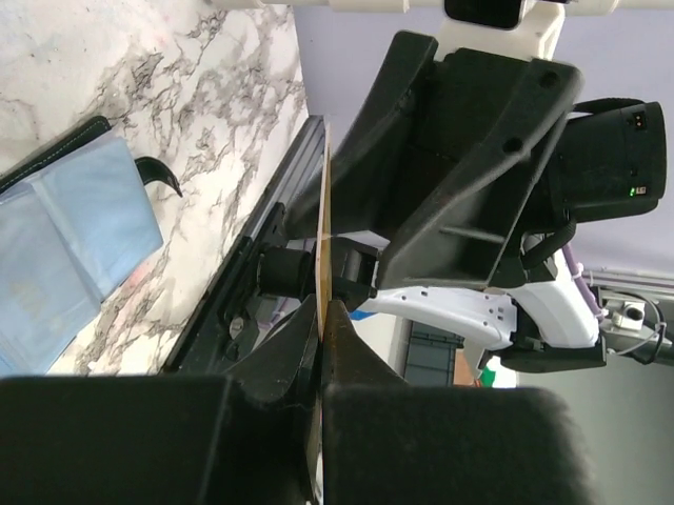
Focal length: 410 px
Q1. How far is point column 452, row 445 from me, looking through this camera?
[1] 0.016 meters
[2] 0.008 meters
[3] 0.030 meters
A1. 3

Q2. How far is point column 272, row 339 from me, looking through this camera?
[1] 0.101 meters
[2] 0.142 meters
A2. 1

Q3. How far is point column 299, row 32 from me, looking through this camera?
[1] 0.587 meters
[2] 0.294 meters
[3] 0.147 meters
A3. 1

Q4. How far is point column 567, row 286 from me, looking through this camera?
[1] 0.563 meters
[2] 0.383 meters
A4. 2

